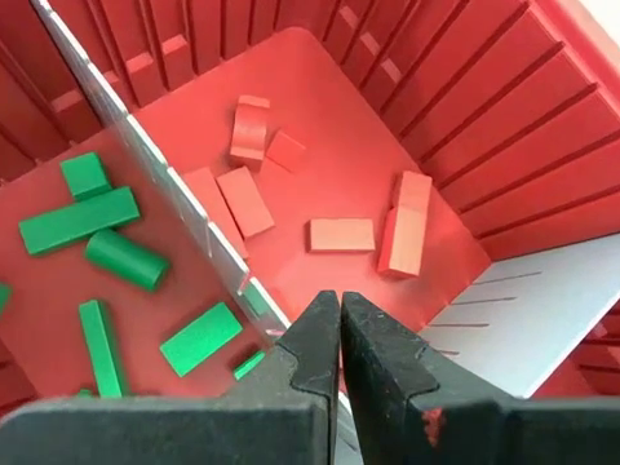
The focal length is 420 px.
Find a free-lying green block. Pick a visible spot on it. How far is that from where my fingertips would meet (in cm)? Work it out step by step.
Where the fingertips would meet: at (339, 310), depth ~ 11.0 cm
Free-lying green block: at (83, 169), depth ~ 34.5 cm
Forward = object depth - fingertip depth = 34.5 - 11.0 = 23.5 cm
Right of the fingertips ~ -19.0 cm
Down from the fingertips ~ -7.5 cm
Distance = sqrt(forward**2 + right**2 + down**2) = sqrt(23.5**2 + (-19.0)**2 + (-7.5)**2) = 31.1 cm
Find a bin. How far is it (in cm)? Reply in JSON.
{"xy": [468, 91], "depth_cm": 32.4}
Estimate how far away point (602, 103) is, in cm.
24.9
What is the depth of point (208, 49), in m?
0.383
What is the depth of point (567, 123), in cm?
27.4
